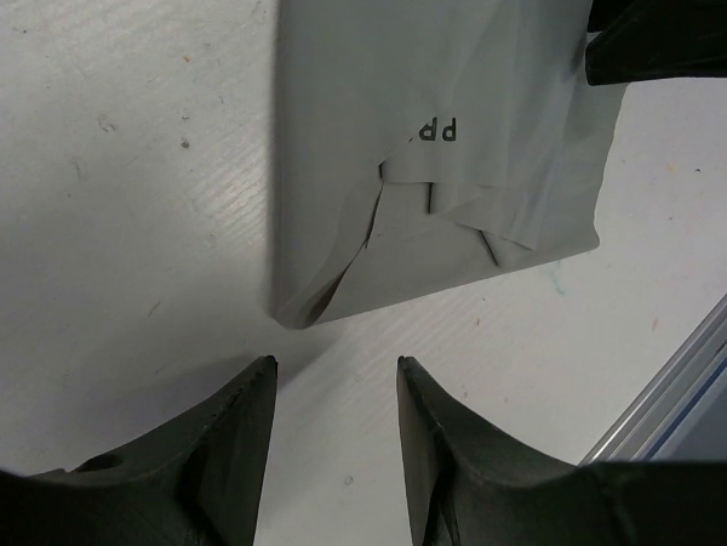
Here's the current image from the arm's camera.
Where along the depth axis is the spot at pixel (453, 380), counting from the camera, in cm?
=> 21.0 cm
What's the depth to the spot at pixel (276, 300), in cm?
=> 15.2 cm
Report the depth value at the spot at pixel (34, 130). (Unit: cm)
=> 10.7 cm
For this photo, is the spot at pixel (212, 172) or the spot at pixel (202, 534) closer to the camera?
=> the spot at pixel (202, 534)
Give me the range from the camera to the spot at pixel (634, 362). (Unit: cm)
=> 29.7 cm
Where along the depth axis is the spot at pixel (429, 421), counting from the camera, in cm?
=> 9.1 cm
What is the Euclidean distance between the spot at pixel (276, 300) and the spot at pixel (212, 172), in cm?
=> 4.4 cm
